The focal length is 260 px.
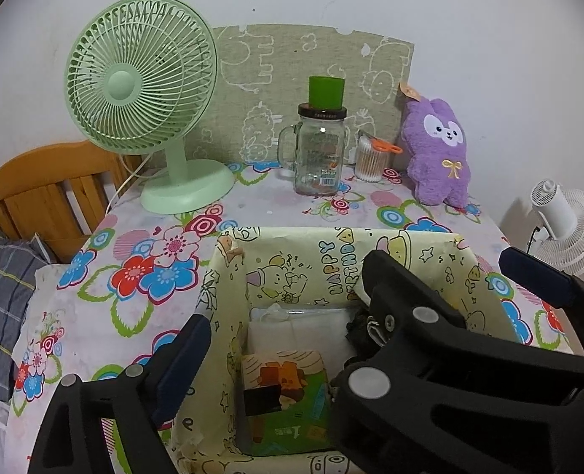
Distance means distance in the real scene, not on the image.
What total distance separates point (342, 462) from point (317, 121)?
369 mm

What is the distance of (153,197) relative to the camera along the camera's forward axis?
0.378 m

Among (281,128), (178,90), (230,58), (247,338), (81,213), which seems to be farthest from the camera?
(81,213)

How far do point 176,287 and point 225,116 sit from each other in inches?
13.91

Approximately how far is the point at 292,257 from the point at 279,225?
16.6cm

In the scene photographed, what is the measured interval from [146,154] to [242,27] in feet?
1.105

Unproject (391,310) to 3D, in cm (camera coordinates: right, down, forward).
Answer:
(2.8, 2.1, 6.8)

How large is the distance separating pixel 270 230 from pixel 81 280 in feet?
0.937

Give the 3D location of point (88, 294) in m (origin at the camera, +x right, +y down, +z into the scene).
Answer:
(-0.255, 0.067, 0.244)

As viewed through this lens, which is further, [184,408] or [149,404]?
[184,408]

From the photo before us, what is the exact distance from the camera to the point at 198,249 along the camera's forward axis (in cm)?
31.2

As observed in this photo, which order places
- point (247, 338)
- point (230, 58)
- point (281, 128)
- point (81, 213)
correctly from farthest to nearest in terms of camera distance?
point (81, 213), point (281, 128), point (230, 58), point (247, 338)

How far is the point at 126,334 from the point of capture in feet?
0.693

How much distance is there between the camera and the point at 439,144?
38.2 cm

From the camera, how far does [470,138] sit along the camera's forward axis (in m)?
0.474

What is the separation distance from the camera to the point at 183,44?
205 mm

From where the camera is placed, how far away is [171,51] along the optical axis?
0.202 m

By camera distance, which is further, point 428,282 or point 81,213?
point 81,213

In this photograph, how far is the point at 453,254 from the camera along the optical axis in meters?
0.187

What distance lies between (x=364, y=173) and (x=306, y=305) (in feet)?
1.063

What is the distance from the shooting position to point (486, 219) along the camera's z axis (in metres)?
0.391

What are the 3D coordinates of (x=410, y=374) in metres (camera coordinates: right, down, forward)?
(0.027, 0.031, 0.048)

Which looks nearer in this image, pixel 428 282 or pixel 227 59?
pixel 428 282
